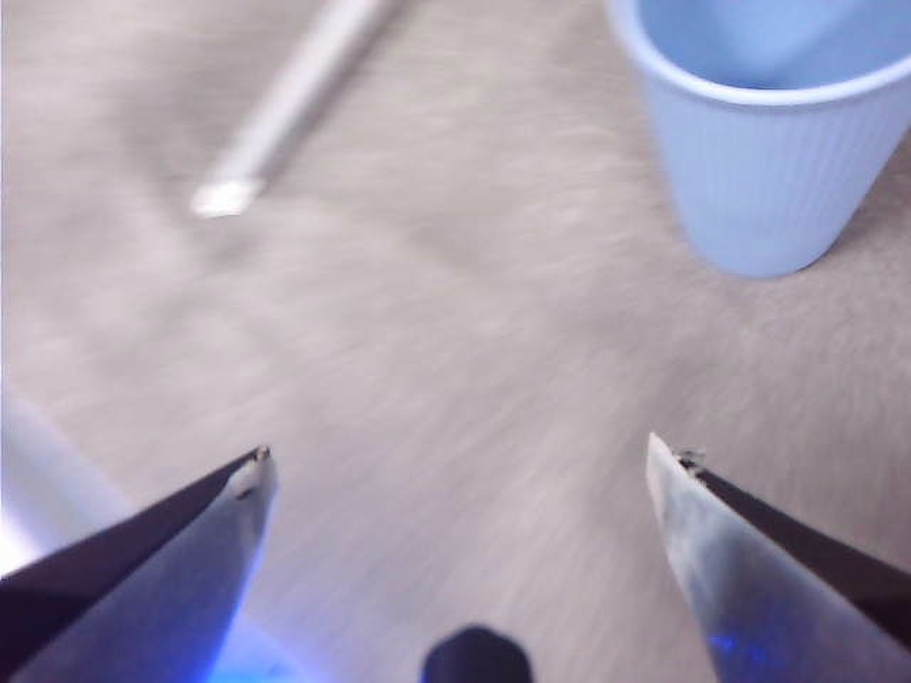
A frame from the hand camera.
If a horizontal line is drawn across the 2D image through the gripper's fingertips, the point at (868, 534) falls below it.
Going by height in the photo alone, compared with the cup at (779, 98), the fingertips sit lower.
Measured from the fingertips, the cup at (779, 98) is 11.2 centimeters away.
